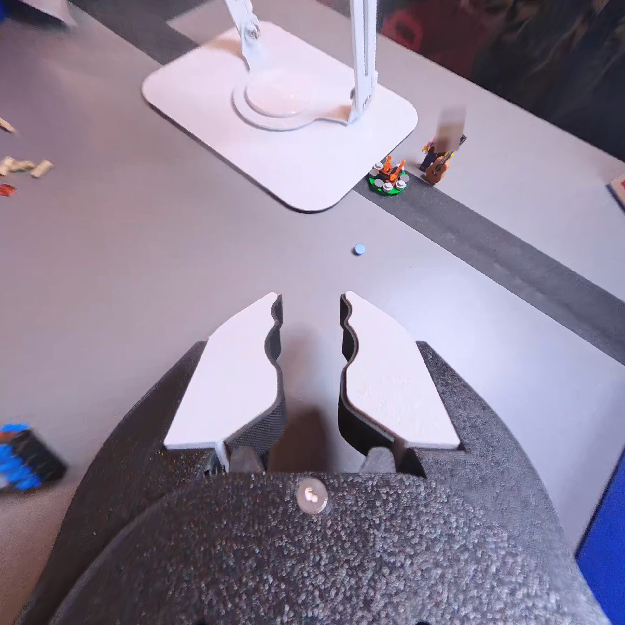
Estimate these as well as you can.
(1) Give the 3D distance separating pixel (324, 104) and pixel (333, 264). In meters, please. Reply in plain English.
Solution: Taking depth into account, pixel (324, 104) and pixel (333, 264) are 0.160 meters apart.
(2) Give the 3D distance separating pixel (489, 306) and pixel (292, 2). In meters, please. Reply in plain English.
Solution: Taking depth into account, pixel (489, 306) and pixel (292, 2) are 0.408 meters apart.
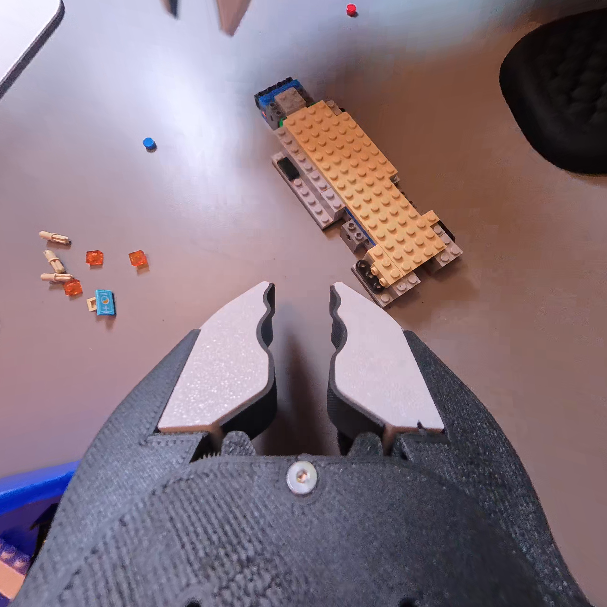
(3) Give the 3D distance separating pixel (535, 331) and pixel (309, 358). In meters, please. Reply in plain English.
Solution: Taking depth into account, pixel (535, 331) and pixel (309, 358) are 0.142 meters apart.
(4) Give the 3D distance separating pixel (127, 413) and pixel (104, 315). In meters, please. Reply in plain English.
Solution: Taking depth into account, pixel (127, 413) and pixel (104, 315) are 0.119 meters apart.
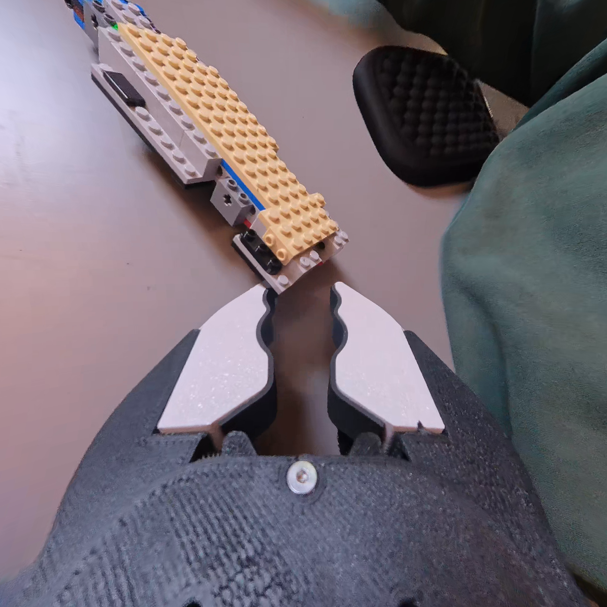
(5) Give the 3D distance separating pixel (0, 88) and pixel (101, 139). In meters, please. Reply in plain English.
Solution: Taking depth into account, pixel (0, 88) and pixel (101, 139) are 0.040 meters apart.
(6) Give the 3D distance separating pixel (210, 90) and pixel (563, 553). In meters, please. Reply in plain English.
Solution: Taking depth into account, pixel (210, 90) and pixel (563, 553) are 0.318 meters apart.
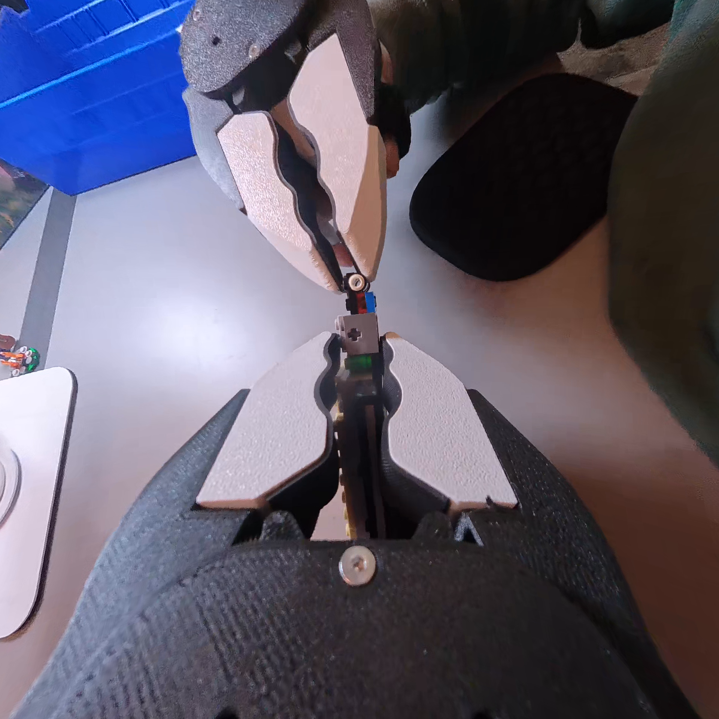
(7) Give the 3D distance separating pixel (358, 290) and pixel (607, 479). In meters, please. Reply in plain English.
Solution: Taking depth into account, pixel (358, 290) and pixel (607, 479) are 0.187 meters apart.
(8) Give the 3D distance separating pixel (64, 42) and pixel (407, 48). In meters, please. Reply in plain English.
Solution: Taking depth into account, pixel (64, 42) and pixel (407, 48) are 0.510 meters apart.
